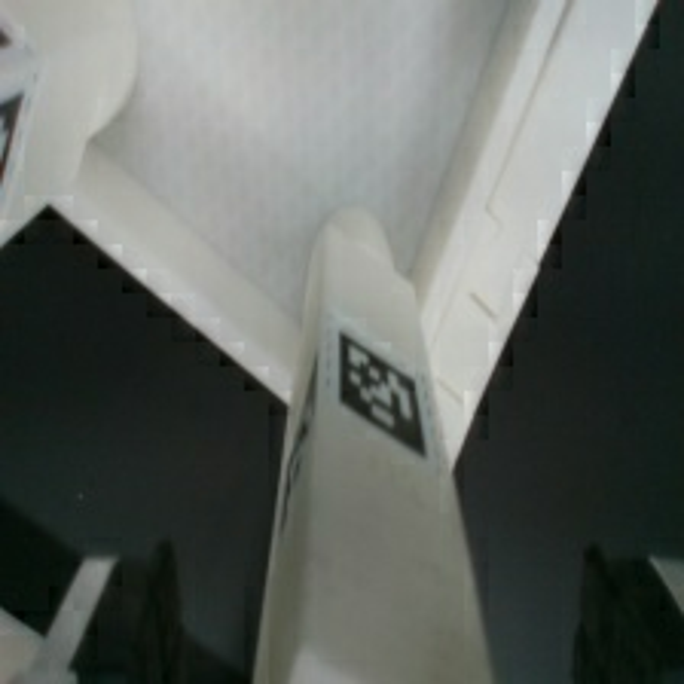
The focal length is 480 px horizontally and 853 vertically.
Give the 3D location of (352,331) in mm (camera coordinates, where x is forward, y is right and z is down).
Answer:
(115, 1, -1)

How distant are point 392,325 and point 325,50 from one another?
0.233ft

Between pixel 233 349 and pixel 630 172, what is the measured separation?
153 millimetres

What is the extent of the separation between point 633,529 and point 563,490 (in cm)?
3.7

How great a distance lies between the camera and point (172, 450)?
20.7cm

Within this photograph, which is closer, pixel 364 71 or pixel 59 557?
pixel 364 71

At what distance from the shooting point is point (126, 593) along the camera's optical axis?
7.6 centimetres

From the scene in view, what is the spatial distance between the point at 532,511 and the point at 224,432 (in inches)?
5.41

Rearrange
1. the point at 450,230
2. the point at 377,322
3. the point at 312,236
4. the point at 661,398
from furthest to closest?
the point at 661,398 > the point at 312,236 > the point at 450,230 > the point at 377,322

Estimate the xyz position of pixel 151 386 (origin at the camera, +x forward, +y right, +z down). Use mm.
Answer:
(199, -81, 12)

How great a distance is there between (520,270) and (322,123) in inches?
2.90

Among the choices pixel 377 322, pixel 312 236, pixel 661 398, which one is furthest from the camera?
pixel 661 398

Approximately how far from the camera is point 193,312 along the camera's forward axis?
177 mm

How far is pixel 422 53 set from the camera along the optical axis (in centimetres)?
16.7

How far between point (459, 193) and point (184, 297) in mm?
99

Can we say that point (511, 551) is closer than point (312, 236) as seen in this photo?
No

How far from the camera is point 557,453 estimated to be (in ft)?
0.69

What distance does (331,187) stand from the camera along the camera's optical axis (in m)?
0.18

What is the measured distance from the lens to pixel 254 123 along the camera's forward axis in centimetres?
17.2

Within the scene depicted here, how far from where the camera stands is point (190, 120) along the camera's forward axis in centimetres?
17.2

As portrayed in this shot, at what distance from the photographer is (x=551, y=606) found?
229 mm

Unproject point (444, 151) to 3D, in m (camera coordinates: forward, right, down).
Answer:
(0.175, 0.035, -0.038)

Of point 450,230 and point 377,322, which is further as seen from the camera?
point 450,230
